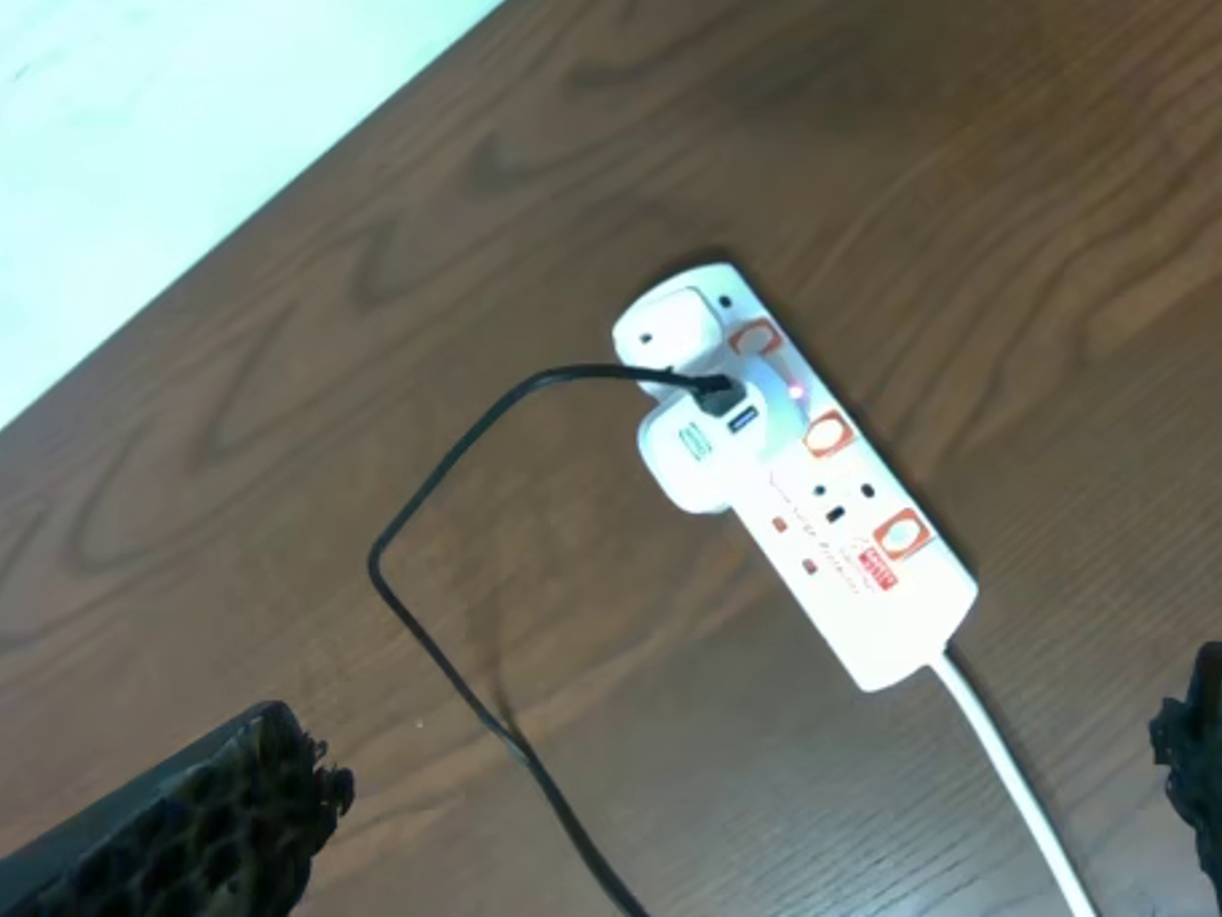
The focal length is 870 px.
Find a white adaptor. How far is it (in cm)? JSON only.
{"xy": [771, 458], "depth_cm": 36.1}
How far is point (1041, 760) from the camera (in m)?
0.36
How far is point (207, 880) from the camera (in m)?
0.08
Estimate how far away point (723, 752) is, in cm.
39.8
